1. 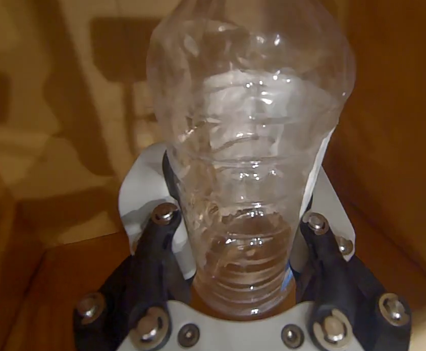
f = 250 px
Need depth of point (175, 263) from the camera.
9.3 cm

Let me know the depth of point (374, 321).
6.4 cm

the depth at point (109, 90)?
19.1 cm

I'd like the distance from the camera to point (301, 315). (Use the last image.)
6.1 cm

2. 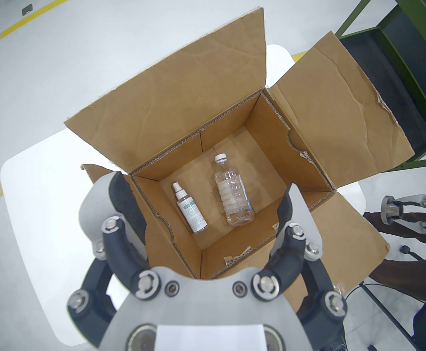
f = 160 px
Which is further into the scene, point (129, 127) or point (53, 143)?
Point (53, 143)

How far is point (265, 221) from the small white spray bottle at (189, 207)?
17.9 cm

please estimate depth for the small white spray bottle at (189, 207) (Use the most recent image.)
39.0 cm

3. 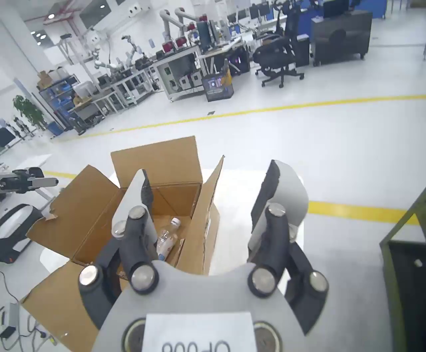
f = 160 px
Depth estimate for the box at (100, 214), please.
46.3 cm

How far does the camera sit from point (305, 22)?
278.2 cm

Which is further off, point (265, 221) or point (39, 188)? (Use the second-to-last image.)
Point (39, 188)

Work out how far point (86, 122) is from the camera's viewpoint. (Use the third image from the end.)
19.6 cm

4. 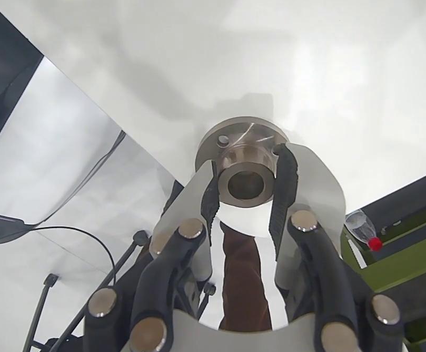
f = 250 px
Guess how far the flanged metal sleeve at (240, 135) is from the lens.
12.5 cm

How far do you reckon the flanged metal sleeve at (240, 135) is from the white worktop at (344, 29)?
6.7 cm

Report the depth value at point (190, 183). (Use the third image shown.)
42.4 cm

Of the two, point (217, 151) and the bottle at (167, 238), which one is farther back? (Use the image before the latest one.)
Point (217, 151)

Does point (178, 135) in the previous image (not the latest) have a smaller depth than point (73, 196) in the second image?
No

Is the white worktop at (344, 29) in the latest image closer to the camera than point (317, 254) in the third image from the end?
No

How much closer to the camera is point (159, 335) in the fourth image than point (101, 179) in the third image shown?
41.1 cm

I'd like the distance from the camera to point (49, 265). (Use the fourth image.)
121.2 cm

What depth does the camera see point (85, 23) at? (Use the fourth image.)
11.3 cm

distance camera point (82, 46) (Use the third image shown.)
436.3 cm

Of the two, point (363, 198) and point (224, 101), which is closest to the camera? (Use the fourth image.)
Point (224, 101)

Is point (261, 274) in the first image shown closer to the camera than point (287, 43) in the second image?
Yes

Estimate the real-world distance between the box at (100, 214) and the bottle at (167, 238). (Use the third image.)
20.8 cm

